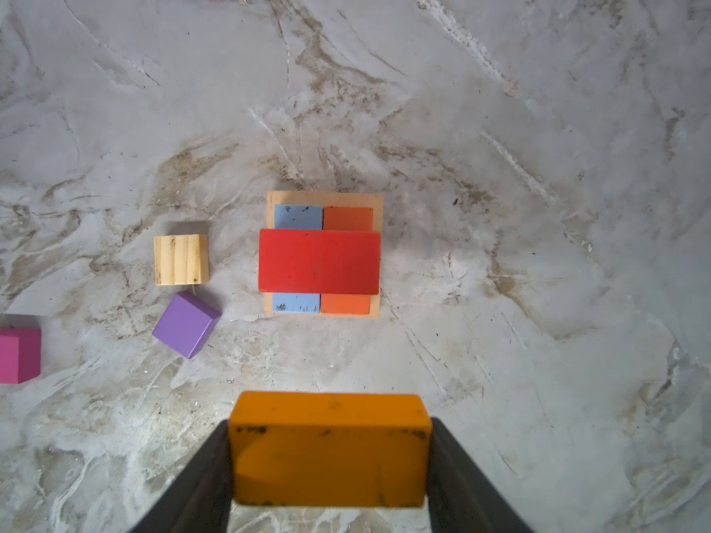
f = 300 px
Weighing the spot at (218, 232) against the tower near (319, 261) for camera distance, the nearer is the tower near (319, 261).
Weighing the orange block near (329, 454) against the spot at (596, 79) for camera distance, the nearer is the orange block near (329, 454).
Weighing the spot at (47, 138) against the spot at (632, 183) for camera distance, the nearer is the spot at (47, 138).
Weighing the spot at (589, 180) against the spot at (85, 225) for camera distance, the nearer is the spot at (85, 225).
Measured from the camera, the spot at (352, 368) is 8.3 inches away.
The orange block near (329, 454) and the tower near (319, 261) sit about 3.1 inches from each other.
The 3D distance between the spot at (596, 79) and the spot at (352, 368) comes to 9.9 inches.
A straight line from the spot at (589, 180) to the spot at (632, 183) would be 1.2 inches long.
